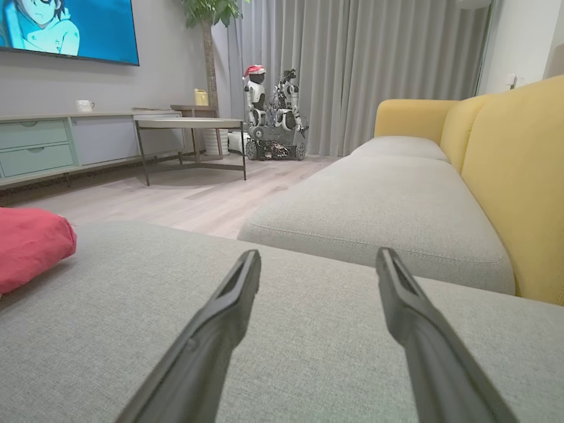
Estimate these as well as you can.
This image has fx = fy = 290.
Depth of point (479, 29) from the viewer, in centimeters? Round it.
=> 278 cm
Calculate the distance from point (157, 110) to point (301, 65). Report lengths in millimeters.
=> 1845 mm
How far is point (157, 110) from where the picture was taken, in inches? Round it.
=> 105 in
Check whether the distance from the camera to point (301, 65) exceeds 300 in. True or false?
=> false
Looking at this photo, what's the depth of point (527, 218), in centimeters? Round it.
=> 49 cm
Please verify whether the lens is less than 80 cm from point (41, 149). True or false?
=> false
